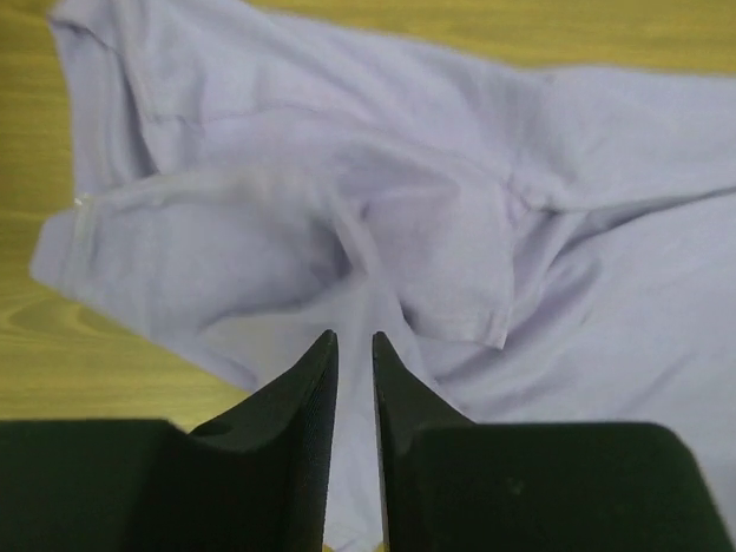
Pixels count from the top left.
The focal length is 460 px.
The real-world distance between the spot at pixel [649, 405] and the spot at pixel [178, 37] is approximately 364 millimeters.
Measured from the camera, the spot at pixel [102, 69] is 253 millimeters away.
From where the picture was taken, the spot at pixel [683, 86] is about 285 millimeters away.
